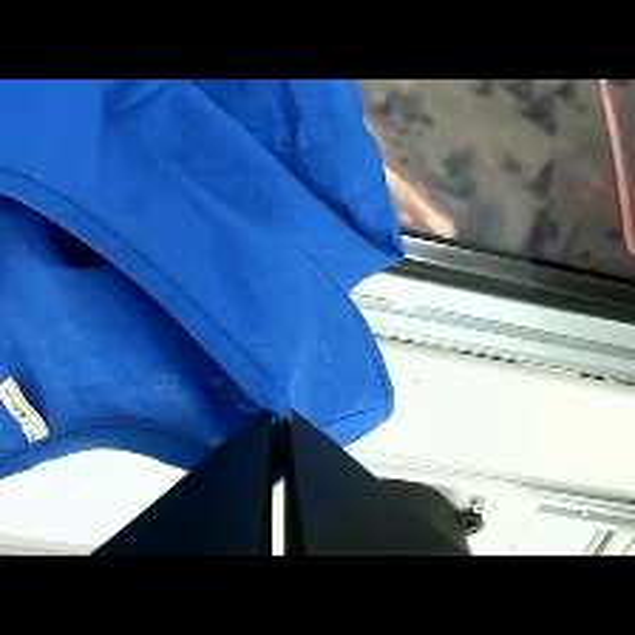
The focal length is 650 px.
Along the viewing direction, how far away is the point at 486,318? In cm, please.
38.2
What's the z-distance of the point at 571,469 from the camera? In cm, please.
44.2
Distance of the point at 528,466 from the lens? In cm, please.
44.0
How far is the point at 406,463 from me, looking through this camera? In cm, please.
43.5
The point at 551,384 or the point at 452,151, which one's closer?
point at 452,151
